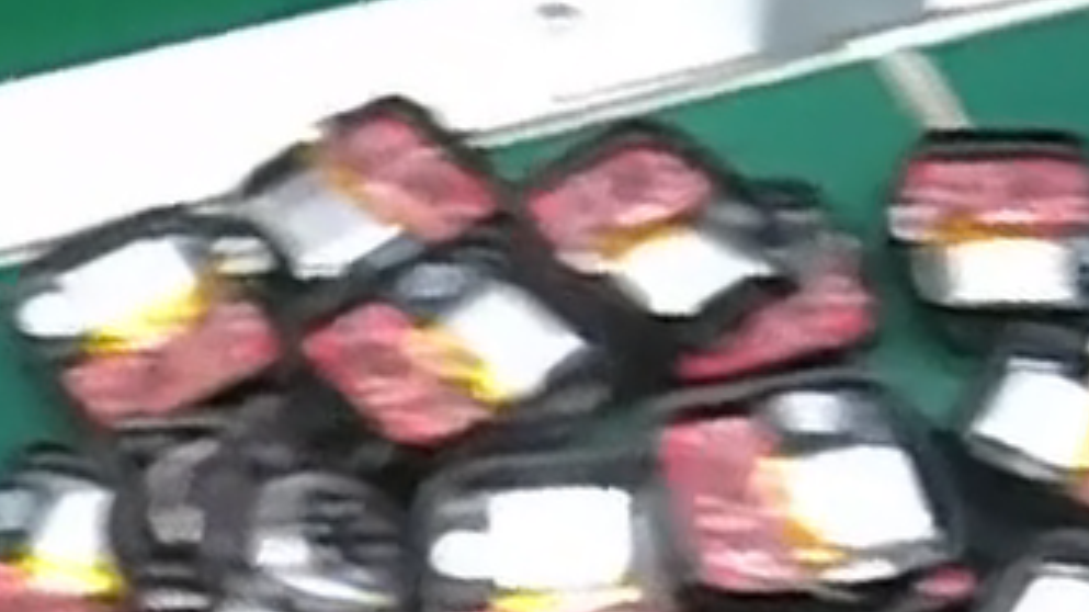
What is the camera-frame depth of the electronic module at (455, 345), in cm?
38.4
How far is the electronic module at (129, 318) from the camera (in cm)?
39.8
